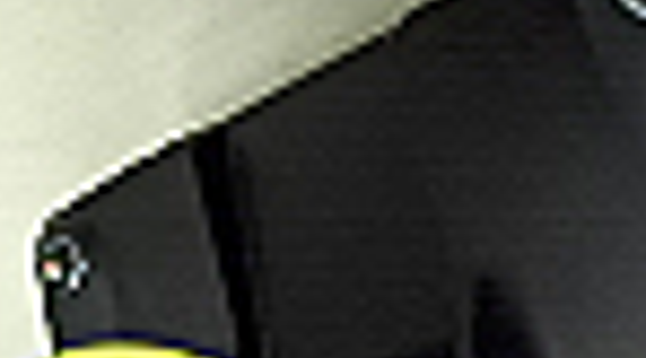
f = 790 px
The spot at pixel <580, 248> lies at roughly 19 inches from the camera.
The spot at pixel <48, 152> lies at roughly 45 inches from the camera.
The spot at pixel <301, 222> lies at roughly 25 inches from the camera.
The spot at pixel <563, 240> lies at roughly 19 inches from the camera.
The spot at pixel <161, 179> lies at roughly 27 inches from the camera.
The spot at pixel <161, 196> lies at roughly 27 inches from the camera.
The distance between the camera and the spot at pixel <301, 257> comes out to 25 inches.
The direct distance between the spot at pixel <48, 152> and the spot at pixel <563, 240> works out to 34 inches.
